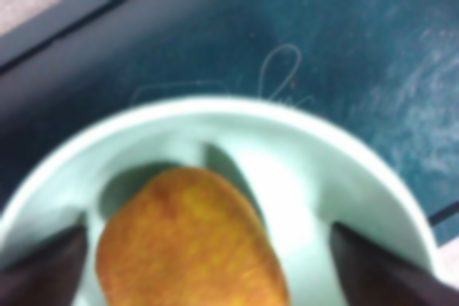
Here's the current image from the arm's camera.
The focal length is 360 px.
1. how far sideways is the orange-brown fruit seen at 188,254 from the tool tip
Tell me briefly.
Best guess: 0.007 metres to the left.
